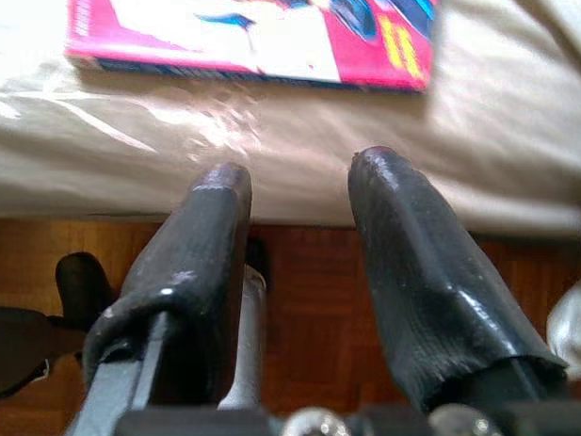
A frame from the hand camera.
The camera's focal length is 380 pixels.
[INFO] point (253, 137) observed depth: 22.8 cm
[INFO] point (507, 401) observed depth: 6.1 cm
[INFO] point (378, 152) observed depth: 8.9 cm
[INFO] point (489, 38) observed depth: 21.9 cm
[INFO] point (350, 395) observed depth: 84.9 cm
